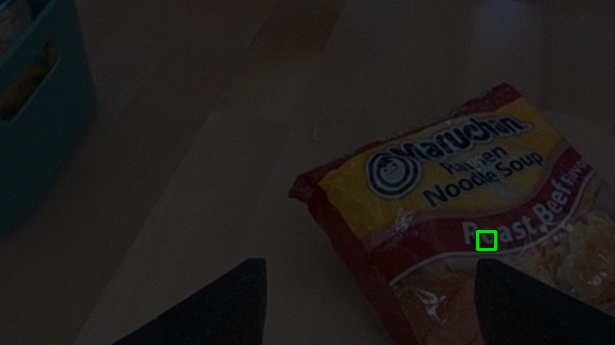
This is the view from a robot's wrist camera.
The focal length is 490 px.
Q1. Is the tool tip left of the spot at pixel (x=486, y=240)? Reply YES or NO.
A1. YES.

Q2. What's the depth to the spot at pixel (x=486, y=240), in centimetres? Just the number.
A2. 19.5

